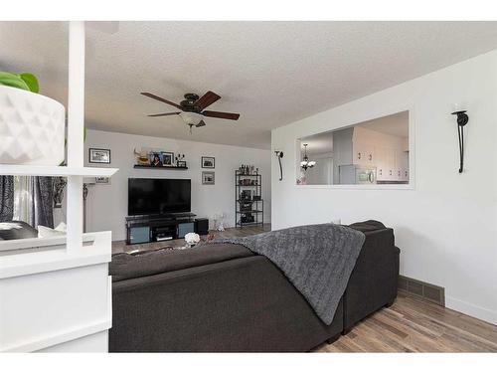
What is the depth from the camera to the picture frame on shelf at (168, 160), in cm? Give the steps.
Edge pixels: (167, 151), (167, 166)
Physical span across the view ≈ 33.9 cm
Span in pixels = 166 - 151 = 15 px
Focal length ≈ 230 px
Depth = focal length * physical span / span in pixels = 230 * 33.9 / 15 = 519.8 cm
